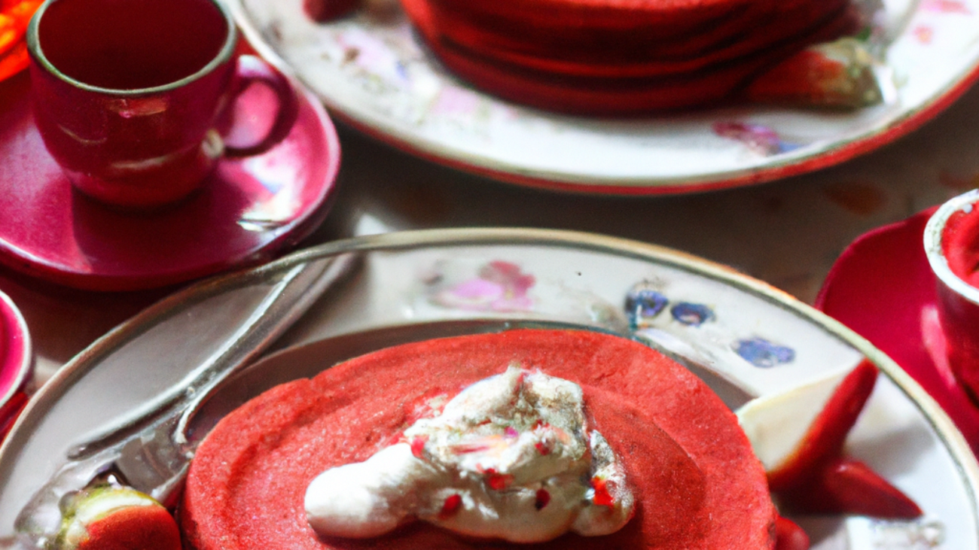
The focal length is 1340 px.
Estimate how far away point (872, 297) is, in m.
0.351
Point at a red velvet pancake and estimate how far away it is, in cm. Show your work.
Position in the image: (385, 399)
Edge pixels: (199, 448), (748, 442)
Apparent size = √((748 - 199)² + (448 - 442)²) = 549 px
Actual size ≈ 12.2 cm
Distance = focal length × actual size / apparent size = 1340 × 12.2 / 549 = 29.8 cm
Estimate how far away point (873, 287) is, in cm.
35.3
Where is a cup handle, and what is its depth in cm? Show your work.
Position in the image: (282, 93)
Edge pixels: (260, 59), (268, 149)
Apparent size = √((268 - 260)² + (149 - 59)²) = 90 px
Actual size ≈ 2.5 cm
Distance = focal length × actual size / apparent size = 1340 × 2.5 / 90 = 37.2 cm
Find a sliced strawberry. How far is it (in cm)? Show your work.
Position in the image: (850, 493)
Edge pixels: (780, 492), (917, 505)
Apparent size = √((917 - 780)² + (505 - 492)²) = 138 px
Actual size ≈ 3.1 cm
Distance = focal length × actual size / apparent size = 1340 × 3.1 / 138 = 30.1 cm
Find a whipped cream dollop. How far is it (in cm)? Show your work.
Position in the image: (485, 469)
Edge pixels: (306, 495), (614, 454)
Apparent size = √((614 - 306)² + (495 - 454)²) = 311 px
Actual size ≈ 6.5 cm
Distance = focal length × actual size / apparent size = 1340 × 6.5 / 311 = 28.0 cm
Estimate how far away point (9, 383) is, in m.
0.300
